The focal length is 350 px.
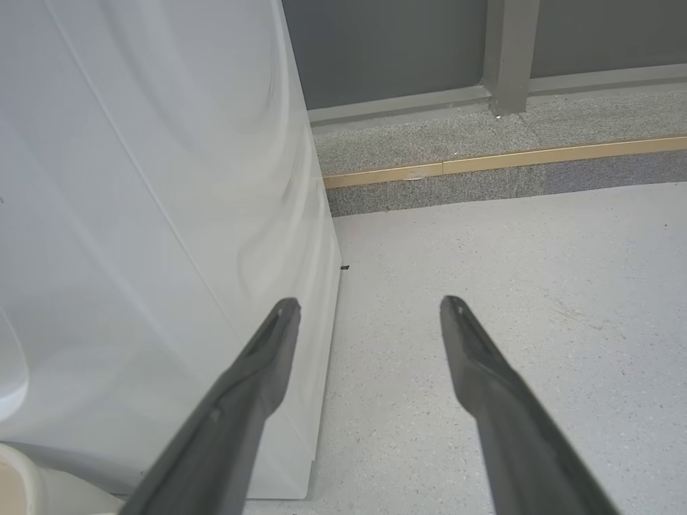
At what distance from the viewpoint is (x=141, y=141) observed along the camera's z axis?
7.82 inches

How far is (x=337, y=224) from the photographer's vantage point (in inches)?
35.34

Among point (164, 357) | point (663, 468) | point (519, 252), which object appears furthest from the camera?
point (519, 252)

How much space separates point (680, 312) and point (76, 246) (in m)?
0.781

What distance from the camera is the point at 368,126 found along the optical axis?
0.998 m

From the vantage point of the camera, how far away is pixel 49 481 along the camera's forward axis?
0.321 metres

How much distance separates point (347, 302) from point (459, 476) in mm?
348

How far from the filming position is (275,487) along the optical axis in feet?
1.282

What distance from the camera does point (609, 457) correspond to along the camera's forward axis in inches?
15.93

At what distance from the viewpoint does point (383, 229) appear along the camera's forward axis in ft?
2.801

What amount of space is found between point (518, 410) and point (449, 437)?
46.4 cm

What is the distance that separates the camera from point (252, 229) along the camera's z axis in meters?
0.332

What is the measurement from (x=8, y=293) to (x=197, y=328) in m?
0.098

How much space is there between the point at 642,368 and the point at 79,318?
2.175 ft

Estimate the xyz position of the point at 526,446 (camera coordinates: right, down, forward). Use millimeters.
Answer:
(34, 36, 63)

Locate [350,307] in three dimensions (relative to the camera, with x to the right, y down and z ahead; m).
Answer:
(0.013, 0.097, 0.677)

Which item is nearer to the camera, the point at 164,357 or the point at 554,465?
the point at 554,465

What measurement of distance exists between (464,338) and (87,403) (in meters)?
0.294

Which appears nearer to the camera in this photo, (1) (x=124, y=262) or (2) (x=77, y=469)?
(1) (x=124, y=262)

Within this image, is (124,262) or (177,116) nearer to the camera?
(124,262)

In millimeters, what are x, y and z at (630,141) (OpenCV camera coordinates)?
(658, -267, 744)

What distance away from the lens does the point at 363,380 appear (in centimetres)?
55.6

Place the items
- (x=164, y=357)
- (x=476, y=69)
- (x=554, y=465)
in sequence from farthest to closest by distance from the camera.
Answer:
(x=476, y=69)
(x=164, y=357)
(x=554, y=465)
